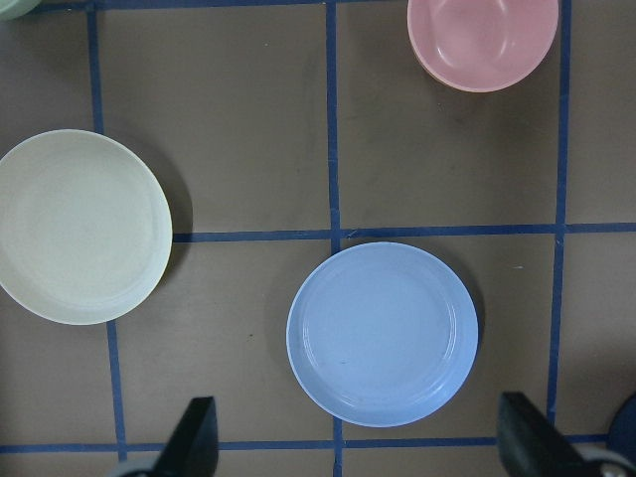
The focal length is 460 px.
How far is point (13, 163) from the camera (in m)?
0.466
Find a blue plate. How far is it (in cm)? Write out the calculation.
Pixel: (384, 334)
Endpoints: (314, 402), (448, 268)
Apparent size = sqrt((448 - 314)^2 + (402 - 268)^2) = 190 px
Actual size ≈ 20.2 cm
Depth = focal length * actual size / apparent size = 460 * 20.2 / 190 = 48.9 cm
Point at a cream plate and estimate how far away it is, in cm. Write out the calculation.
Pixel: (80, 226)
Endpoints: (86, 131), (86, 325)
Apparent size = 325 - 131 = 194 px
Actual size ≈ 20.0 cm
Depth = focal length * actual size / apparent size = 460 * 20.0 / 194 = 47.4 cm
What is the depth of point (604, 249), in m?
0.494
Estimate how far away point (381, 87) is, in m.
0.476
